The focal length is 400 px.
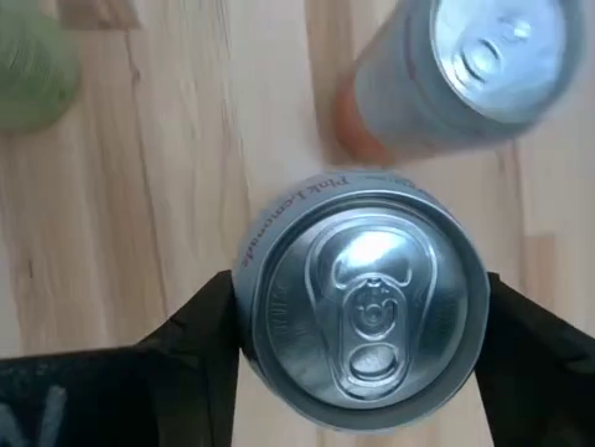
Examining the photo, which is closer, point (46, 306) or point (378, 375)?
point (378, 375)

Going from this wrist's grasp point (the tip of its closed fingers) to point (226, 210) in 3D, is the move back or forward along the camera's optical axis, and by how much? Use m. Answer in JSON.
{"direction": "forward", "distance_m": 0.128}

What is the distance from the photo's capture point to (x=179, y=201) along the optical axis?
0.763 ft

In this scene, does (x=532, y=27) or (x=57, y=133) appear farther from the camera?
(x=57, y=133)

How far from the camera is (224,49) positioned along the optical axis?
0.230 metres

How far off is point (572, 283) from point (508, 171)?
0.093 metres

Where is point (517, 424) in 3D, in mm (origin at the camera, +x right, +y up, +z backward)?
(44, -40, -76)

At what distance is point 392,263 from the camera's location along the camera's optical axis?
0.284 ft

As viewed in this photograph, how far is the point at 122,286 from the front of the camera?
0.761ft

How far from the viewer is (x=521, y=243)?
0.259 metres

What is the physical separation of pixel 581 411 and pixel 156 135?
224 millimetres

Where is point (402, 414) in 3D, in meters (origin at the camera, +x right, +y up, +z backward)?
(0.024, -0.043, -0.088)

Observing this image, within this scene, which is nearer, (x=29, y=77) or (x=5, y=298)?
(x=29, y=77)

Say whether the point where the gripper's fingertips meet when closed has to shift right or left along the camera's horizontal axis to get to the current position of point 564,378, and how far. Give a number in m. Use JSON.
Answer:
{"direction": "right", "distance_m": 0.029}

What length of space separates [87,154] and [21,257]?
0.067 meters

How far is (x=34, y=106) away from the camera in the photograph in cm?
18.8

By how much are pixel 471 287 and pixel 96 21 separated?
236 millimetres

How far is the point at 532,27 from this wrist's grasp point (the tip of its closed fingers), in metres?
0.103

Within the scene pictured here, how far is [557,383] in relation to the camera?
6.6cm

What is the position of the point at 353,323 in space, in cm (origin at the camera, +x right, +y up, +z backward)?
(1.3, -2.2, -8.7)

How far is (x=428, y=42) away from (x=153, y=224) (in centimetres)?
17.4

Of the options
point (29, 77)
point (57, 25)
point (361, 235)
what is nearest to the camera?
point (361, 235)

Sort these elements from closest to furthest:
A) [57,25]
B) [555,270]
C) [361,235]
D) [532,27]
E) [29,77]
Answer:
[361,235]
[532,27]
[29,77]
[57,25]
[555,270]

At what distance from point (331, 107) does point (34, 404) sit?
227 mm

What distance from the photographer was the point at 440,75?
125 mm

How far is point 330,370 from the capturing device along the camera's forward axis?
88 millimetres

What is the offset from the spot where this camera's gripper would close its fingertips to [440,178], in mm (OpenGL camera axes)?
(75, 48, -142)
